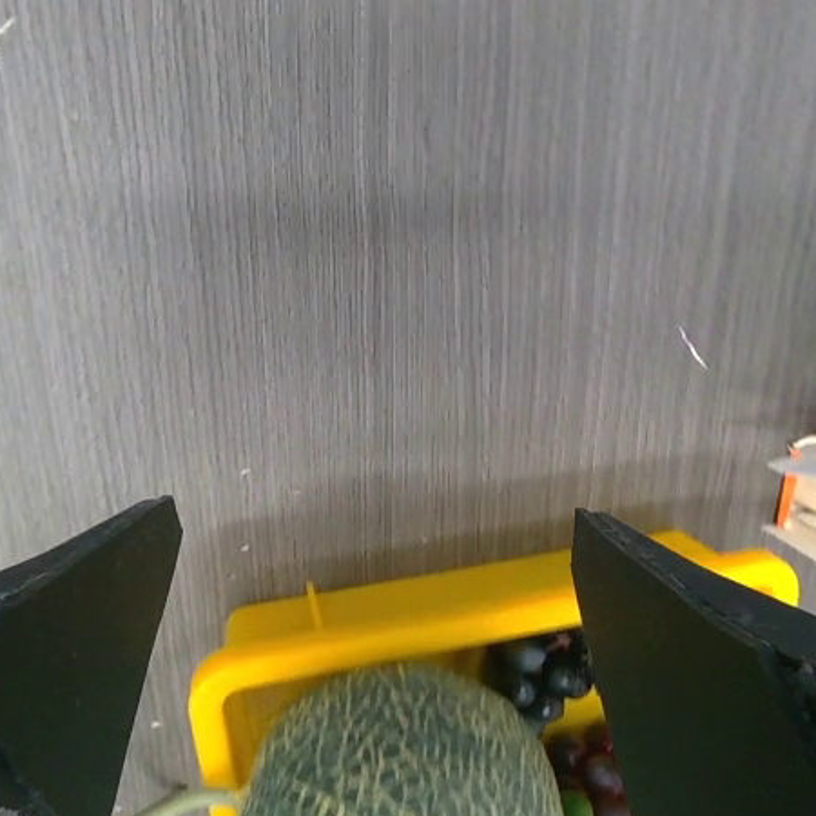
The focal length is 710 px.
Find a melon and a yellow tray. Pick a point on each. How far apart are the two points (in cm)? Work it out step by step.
Melon: at (399, 769), depth ≈ 20.9 cm
Yellow tray: at (285, 644), depth ≈ 25.3 cm
Gap in the image plane ≈ 4.7 cm
Depth gap = 25.3 - 20.9 = 4.4 cm
Straight-line distance = √(gap in the image plane² + depth gap²) = √(4.7² + 4.4²) = 6.4 cm
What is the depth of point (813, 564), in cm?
37.3
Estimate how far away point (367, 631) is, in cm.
25.8
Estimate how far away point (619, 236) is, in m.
0.290
